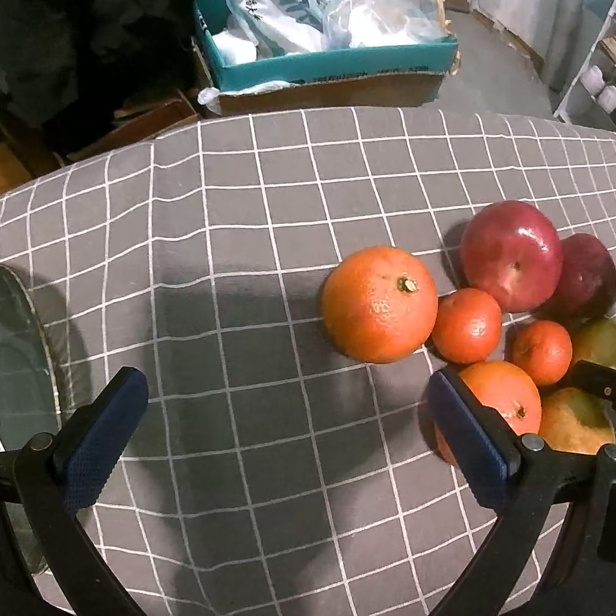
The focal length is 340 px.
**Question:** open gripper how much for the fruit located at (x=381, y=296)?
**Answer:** Best guess: 6.0 cm.

